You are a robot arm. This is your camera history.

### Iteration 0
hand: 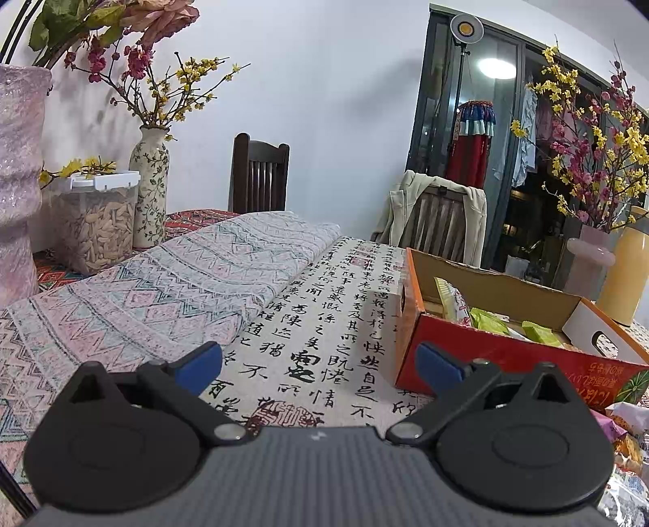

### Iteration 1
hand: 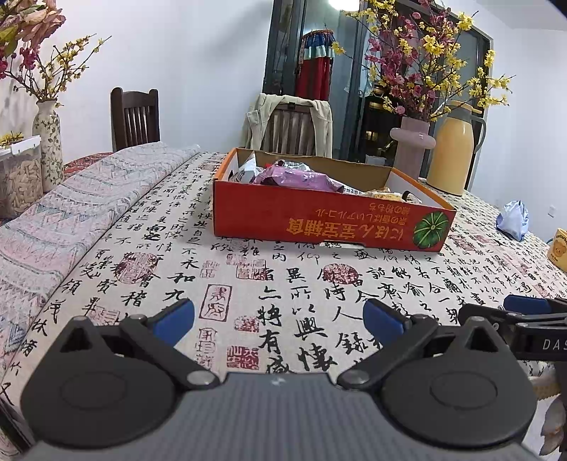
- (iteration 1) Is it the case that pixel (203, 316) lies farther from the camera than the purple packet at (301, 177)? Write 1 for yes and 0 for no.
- 0
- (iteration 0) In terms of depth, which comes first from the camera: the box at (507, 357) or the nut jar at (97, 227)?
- the box
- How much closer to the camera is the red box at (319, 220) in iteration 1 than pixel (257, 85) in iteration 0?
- 0.573 m
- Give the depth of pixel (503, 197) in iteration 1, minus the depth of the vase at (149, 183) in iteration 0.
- 1.843 m
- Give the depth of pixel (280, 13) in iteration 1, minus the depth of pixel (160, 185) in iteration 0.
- 1.176 m
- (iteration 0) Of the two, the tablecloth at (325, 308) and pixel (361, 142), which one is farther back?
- pixel (361, 142)
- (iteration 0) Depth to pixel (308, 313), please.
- approximately 0.333 m
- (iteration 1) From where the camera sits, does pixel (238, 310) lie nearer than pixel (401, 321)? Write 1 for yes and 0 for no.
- 0
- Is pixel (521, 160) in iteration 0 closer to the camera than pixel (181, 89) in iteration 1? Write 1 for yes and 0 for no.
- 0
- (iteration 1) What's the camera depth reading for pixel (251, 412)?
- approximately 0.047 m
